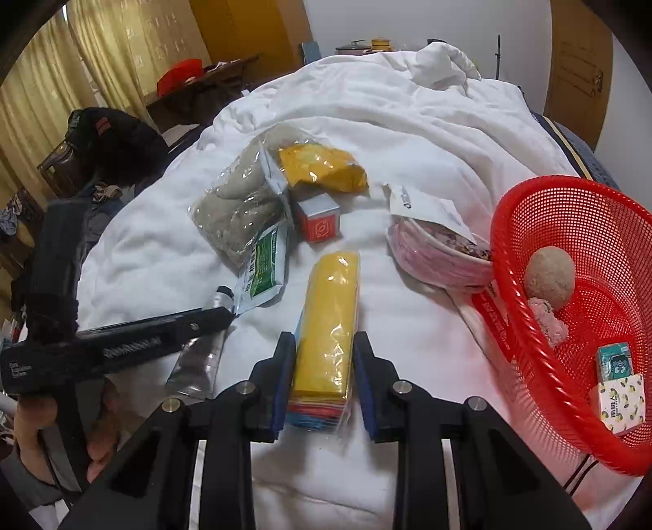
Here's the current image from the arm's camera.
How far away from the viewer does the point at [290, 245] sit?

Roughly 8.3 inches from the viewpoint.

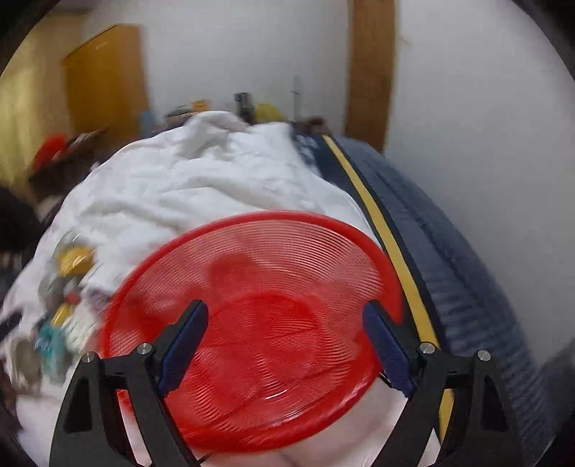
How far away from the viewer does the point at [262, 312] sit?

Roughly 11.2 inches from the viewpoint.

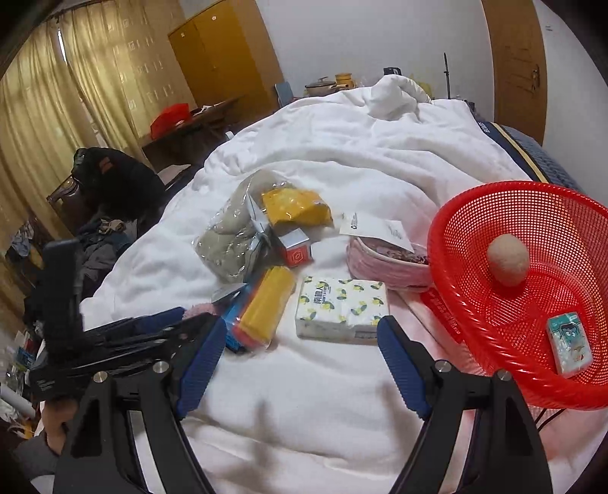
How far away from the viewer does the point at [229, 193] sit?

Roughly 14.5 inches from the viewpoint.

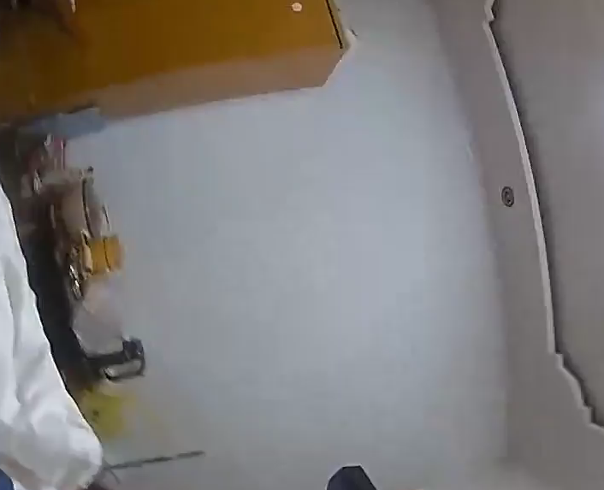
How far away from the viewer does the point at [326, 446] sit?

Roughly 98.3 inches from the viewpoint.

